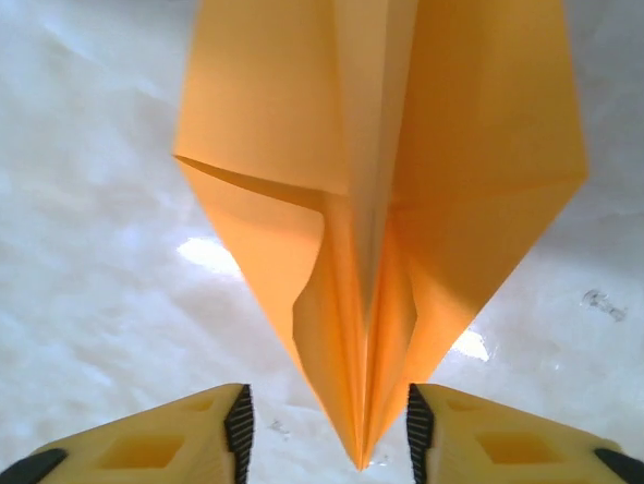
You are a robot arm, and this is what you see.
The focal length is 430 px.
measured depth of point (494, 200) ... 11 cm.
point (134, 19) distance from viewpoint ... 13 cm.
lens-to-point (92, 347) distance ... 18 cm.
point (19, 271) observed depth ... 18 cm.
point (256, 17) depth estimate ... 12 cm.
